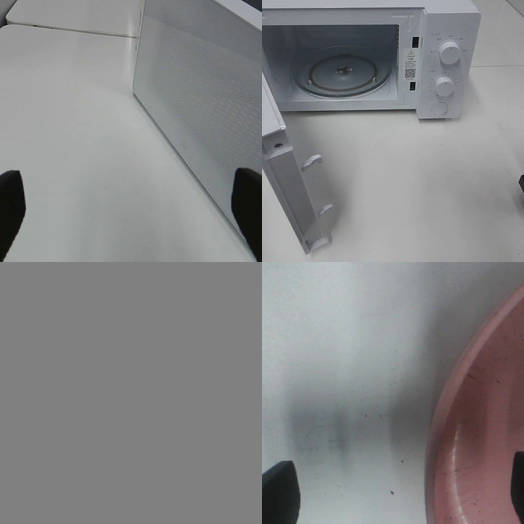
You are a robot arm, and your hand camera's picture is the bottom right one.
Operator: Calculate the tool-frame translation, excluding approach, that aligns the gripper with the pink plate seen at (498, 447). In m, please.
Robot: Go 0.043 m to the right and 0.003 m up.
Operator: How far is the pink plate seen at (498, 447) in front of your fingers, counting only the direction they point? In m, please.
Robot: 0.033 m ahead.
